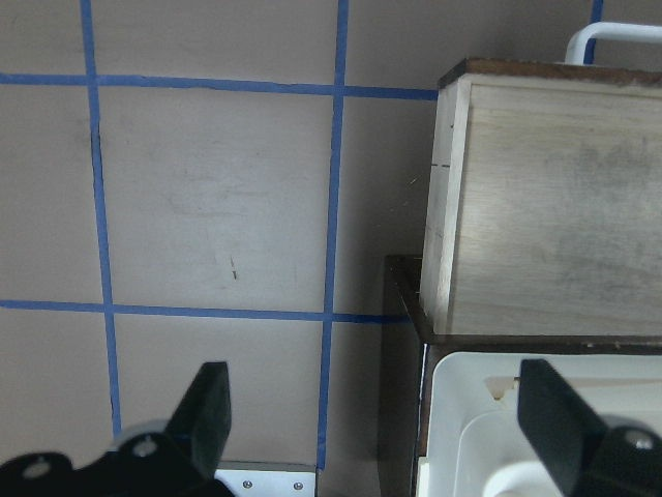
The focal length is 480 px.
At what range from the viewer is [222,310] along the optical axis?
55.3 centimetres

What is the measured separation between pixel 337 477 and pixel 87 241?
413 mm

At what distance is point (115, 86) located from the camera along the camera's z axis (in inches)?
19.75

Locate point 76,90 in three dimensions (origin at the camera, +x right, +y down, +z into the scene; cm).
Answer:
(-27.4, -16.5, 50.3)

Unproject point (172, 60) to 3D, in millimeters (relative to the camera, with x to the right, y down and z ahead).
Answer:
(-169, -194, 495)

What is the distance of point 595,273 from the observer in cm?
37.6

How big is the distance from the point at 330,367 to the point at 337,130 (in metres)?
0.273

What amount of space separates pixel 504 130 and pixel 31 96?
477 millimetres

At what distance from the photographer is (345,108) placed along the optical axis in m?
0.503

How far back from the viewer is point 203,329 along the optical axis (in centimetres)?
55.9

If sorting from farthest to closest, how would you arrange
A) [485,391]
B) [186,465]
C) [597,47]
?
1. [597,47]
2. [485,391]
3. [186,465]

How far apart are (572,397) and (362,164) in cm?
41.2

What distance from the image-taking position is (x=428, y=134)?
0.511m

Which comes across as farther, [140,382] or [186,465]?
[140,382]

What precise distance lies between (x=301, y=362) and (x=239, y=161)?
0.244m

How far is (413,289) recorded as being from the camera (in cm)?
45.2

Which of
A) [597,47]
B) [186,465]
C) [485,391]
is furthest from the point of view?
[597,47]

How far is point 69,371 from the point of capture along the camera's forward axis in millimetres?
567

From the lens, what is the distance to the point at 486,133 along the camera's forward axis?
35.5 centimetres

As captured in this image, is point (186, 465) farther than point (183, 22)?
No

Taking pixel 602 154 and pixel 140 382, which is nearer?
pixel 602 154

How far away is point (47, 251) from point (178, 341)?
178 mm

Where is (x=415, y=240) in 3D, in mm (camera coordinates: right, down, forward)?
(89, -8, 535)
